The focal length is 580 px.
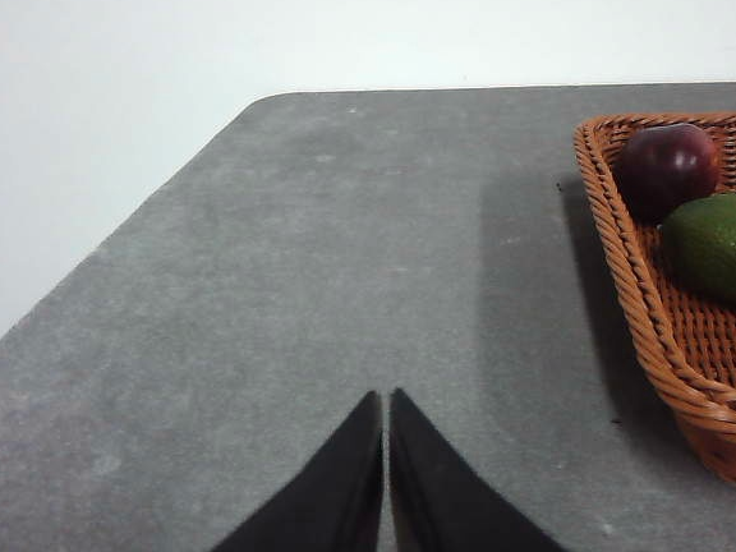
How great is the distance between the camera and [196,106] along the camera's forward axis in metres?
0.75

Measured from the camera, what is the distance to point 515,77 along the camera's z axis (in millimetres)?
681

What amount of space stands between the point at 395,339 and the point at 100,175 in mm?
656

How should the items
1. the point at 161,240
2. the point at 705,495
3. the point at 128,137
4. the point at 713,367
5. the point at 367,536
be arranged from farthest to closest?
the point at 128,137 > the point at 161,240 > the point at 713,367 > the point at 705,495 > the point at 367,536

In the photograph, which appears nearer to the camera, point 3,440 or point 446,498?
point 446,498

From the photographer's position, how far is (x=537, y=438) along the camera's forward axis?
0.25m

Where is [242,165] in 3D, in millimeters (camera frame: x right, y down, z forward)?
(-118, -104, 550)

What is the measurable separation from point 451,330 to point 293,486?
0.24 m

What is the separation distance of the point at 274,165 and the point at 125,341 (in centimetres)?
25.6

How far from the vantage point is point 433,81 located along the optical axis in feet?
2.28

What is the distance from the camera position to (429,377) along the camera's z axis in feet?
0.95

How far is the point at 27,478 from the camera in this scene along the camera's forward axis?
0.848 ft

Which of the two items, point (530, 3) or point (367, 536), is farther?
point (530, 3)

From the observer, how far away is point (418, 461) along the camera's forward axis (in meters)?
0.09

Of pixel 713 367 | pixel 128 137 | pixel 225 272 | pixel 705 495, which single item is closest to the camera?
pixel 705 495

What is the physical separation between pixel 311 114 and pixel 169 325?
40.4cm

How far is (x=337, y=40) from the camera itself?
0.69 meters

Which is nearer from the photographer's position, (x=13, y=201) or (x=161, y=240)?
(x=161, y=240)

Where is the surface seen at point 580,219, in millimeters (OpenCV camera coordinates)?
(152, -41, 410)

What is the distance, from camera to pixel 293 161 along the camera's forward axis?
21.61 inches

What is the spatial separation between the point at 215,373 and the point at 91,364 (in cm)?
7.2

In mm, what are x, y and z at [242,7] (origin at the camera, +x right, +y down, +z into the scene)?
(-147, -316, 685)

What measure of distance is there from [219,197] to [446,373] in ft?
0.93
